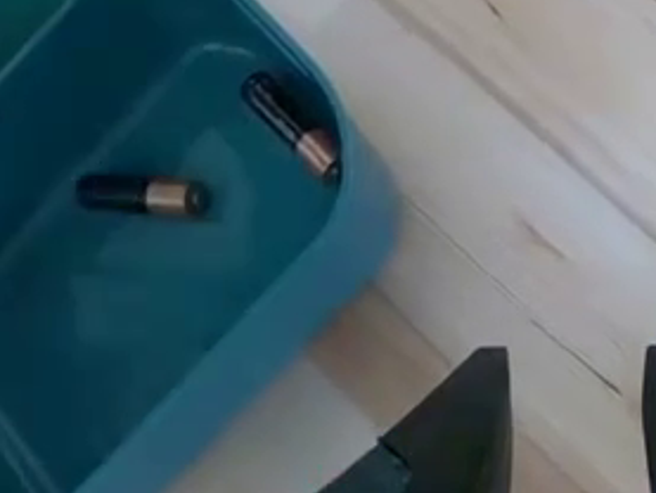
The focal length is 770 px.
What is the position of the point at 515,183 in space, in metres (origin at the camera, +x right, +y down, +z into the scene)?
(0.065, -0.022, 0.259)

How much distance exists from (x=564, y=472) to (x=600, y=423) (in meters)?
0.020

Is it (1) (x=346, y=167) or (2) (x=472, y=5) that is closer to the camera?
(1) (x=346, y=167)

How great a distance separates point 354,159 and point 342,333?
0.306ft

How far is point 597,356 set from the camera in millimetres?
239

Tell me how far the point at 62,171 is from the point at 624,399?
22.6 cm

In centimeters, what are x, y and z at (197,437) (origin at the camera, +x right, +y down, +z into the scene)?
(-4.0, 6.1, 26.0)

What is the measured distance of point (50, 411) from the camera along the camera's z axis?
31.6cm

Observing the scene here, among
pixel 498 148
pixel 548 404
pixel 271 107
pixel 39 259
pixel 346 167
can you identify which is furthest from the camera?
pixel 39 259

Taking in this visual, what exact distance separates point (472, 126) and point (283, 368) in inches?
4.30

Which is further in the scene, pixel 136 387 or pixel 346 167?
pixel 136 387

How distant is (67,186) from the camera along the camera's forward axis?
32.5 centimetres

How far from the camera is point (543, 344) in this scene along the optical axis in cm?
24.7

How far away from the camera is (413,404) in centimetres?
26.2

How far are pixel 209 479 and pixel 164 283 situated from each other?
7.4 cm

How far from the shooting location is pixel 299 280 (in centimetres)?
20.9

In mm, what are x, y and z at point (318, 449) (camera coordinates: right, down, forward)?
(-2, 71, 273)

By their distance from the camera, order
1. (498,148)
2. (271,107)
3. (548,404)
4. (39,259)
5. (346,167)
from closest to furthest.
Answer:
(346,167), (548,404), (498,148), (271,107), (39,259)

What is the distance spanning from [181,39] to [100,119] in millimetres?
43

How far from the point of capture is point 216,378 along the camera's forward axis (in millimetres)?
222

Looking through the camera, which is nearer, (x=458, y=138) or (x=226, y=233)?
(x=458, y=138)

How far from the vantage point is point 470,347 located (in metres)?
0.257

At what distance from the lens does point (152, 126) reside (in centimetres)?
31.6
